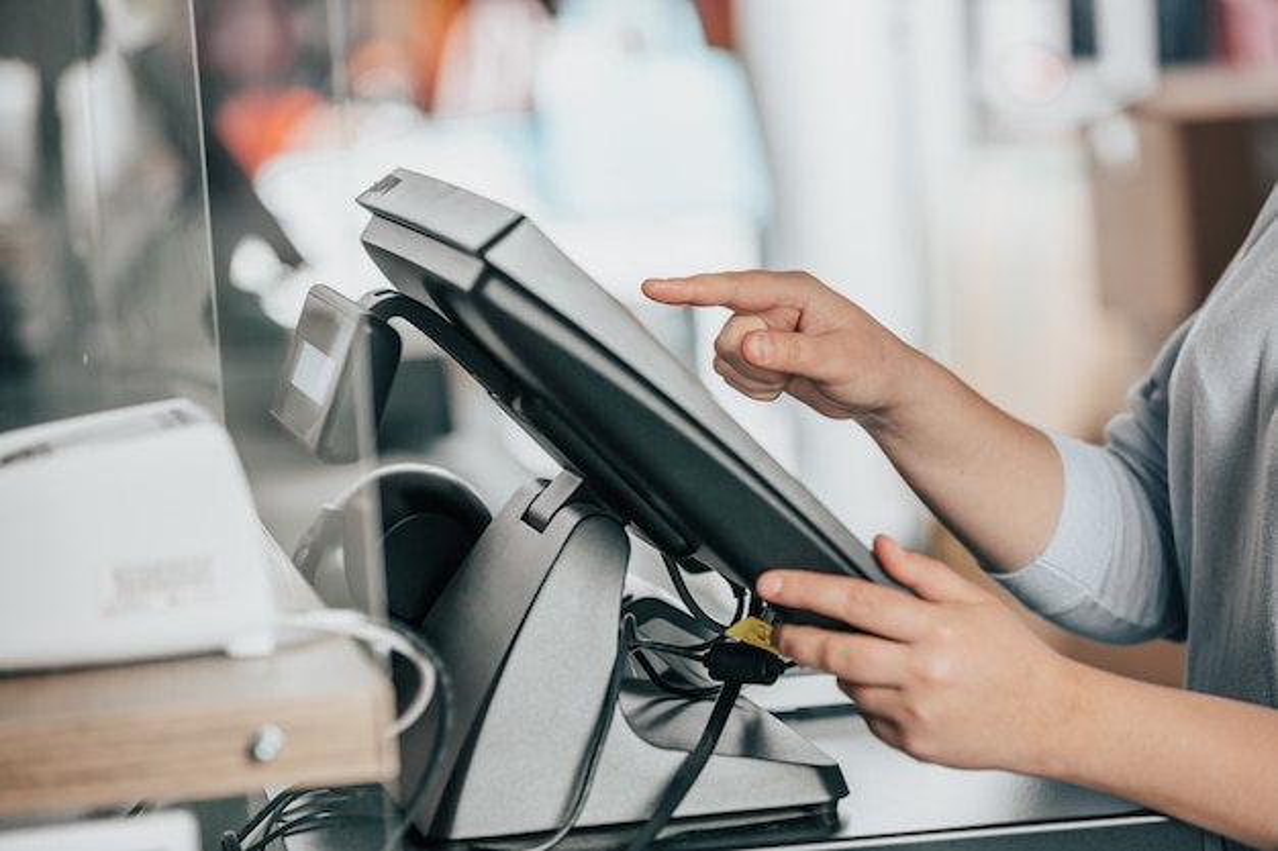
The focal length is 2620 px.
Can u tell how long the black monitor is
Use m. Just the number. Answer: 0.34
Checking: how far is the plastic device at [570, 537] from my camera right now (m)? Just the number. Answer: 1.45
What's the depth to the black monitor (m)? Just the number. Answer: 1.33
